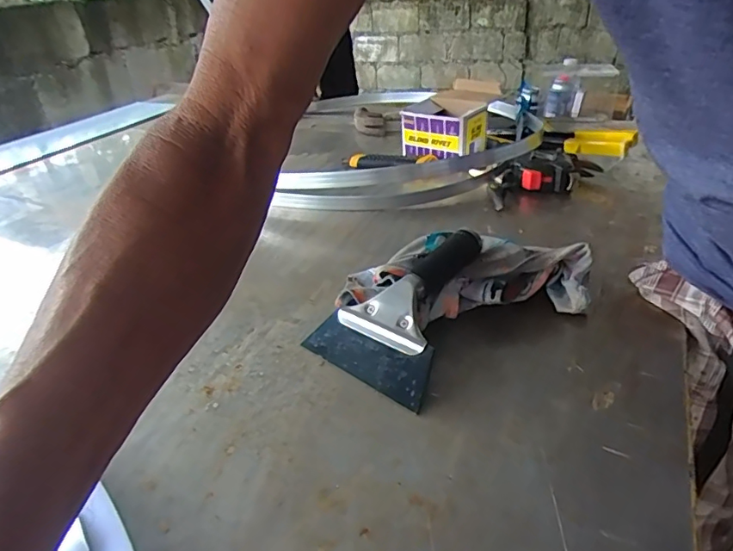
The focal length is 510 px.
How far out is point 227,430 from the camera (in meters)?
0.371

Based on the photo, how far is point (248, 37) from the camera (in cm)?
25.0

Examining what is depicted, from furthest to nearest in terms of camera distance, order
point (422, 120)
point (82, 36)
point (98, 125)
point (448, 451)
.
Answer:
point (82, 36) > point (98, 125) > point (422, 120) > point (448, 451)

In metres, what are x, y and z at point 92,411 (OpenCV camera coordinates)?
(-0.109, 0.054, 0.205)

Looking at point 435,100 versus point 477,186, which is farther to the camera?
point 435,100

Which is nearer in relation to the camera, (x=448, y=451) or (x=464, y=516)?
(x=464, y=516)

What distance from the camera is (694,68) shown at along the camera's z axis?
22.2 centimetres

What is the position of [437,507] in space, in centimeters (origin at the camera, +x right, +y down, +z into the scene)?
(4.2, 13.8, 30.7)

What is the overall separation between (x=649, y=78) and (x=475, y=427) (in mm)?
238

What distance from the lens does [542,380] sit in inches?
15.71

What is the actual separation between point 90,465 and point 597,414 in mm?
314

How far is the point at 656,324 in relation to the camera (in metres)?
0.452

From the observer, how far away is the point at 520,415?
1.209 ft

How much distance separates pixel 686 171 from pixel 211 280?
0.986 ft

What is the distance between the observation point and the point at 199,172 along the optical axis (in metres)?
0.267

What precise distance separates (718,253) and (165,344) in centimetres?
40.6

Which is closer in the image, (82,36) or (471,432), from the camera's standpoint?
(471,432)

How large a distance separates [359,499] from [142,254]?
0.192 m

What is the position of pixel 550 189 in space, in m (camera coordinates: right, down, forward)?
(0.247, -0.115, 0.691)

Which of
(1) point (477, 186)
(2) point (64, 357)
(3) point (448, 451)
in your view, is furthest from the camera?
(1) point (477, 186)

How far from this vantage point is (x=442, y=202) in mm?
690

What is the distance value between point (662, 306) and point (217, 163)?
0.399 m

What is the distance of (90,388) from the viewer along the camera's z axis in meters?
0.207
